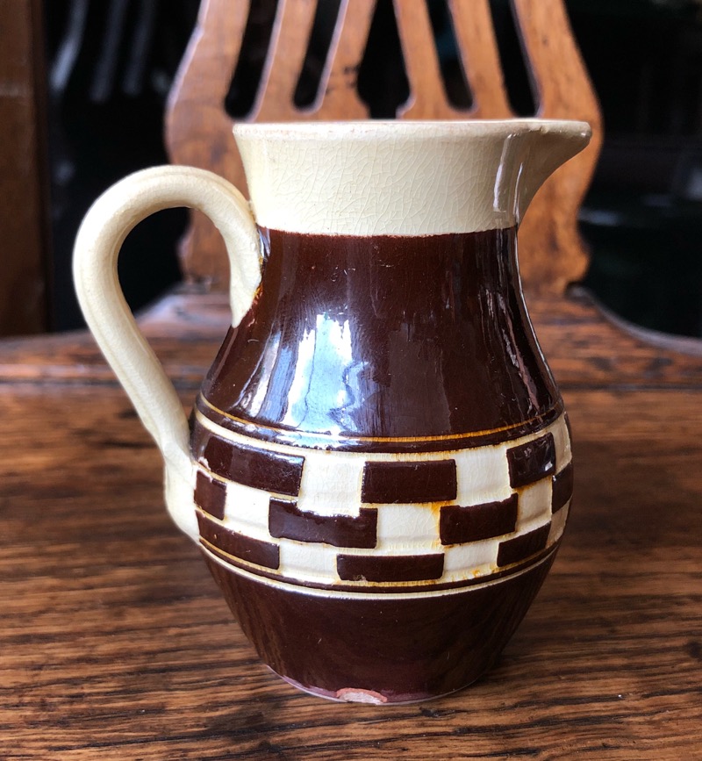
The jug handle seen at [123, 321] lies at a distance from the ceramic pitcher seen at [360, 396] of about 53 mm.
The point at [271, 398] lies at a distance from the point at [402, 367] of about 26 mm.
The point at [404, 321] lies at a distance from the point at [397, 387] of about 12 mm.
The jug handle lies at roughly 250 mm from the camera.
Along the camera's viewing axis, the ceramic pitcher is 230 mm out.
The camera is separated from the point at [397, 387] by 230 mm.
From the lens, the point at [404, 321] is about 232 mm away.
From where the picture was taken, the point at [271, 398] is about 236 mm away.
